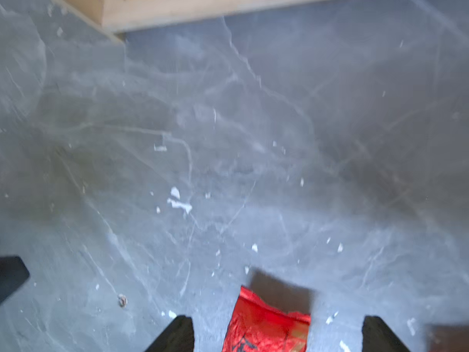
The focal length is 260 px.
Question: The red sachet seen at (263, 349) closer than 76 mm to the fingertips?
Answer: No.

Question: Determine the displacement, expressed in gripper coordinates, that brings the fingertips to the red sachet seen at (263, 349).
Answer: Left 7 mm, down 84 mm, forward 47 mm.

